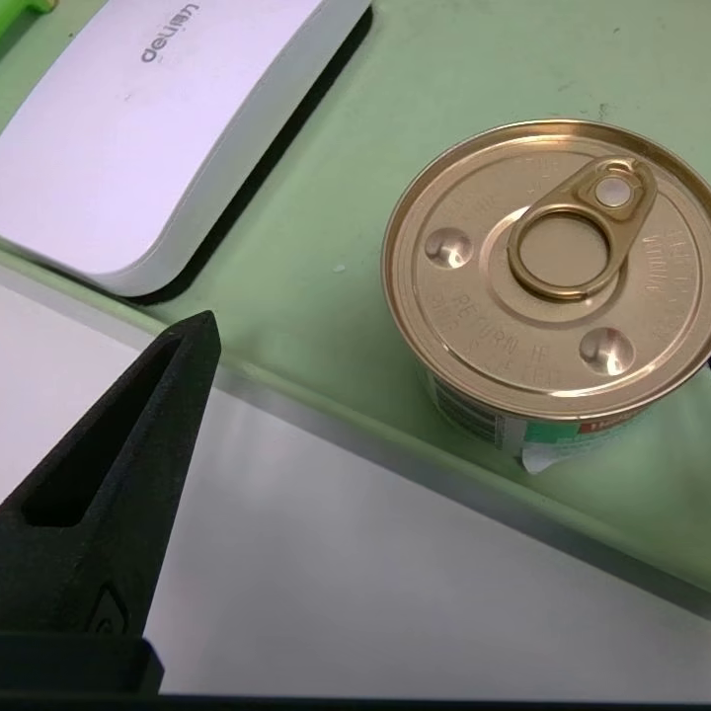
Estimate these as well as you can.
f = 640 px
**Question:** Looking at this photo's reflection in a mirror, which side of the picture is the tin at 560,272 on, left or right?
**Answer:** left

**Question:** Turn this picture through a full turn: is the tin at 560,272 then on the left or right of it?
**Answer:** right

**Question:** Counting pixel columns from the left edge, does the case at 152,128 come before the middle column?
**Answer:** yes

